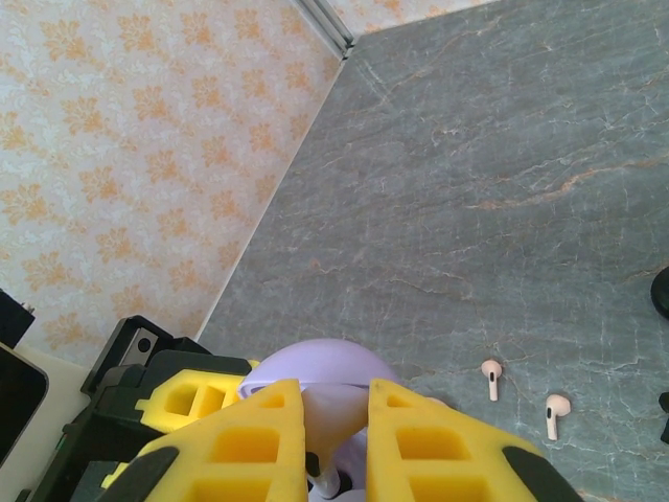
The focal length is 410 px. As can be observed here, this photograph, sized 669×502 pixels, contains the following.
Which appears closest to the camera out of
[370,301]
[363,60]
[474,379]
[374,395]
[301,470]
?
[301,470]

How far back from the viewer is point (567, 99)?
1.389 ft

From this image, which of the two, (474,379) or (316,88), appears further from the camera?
(316,88)

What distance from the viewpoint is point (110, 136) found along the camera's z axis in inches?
23.29

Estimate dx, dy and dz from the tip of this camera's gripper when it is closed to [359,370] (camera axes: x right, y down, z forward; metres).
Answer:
(0.005, -0.004, 0.010)

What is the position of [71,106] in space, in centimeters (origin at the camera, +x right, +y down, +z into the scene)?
(-36.5, -19.3, 55.3)

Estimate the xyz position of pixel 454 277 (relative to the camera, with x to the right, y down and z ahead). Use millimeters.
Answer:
(117, 31, 416)

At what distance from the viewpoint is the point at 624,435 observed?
28.0cm

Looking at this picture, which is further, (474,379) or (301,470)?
(474,379)

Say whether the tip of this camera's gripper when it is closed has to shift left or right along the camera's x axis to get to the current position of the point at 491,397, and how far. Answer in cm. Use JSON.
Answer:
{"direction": "right", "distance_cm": 12.7}

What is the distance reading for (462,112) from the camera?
1.669 ft

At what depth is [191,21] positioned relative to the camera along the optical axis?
24.99 inches

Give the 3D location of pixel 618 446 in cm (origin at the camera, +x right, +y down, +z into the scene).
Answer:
(19.3, 13.7, 27.9)

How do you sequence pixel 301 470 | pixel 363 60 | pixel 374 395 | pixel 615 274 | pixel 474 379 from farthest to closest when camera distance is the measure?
1. pixel 363 60
2. pixel 474 379
3. pixel 615 274
4. pixel 374 395
5. pixel 301 470

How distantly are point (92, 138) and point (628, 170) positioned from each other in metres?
0.65

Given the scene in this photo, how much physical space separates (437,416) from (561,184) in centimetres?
38.0

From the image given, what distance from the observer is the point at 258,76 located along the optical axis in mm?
728

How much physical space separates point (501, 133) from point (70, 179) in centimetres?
57.2

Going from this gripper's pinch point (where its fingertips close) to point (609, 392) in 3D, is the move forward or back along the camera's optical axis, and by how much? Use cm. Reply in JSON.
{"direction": "forward", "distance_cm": 20.2}

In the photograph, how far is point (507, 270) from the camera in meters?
0.38

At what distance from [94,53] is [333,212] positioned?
0.40 meters

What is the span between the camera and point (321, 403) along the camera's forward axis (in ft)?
0.30

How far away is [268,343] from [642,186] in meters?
0.44

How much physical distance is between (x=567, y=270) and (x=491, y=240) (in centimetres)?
7.7

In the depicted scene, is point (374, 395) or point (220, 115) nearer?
point (374, 395)

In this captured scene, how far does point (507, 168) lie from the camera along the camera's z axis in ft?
1.42

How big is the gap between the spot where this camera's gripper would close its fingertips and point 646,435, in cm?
28.9
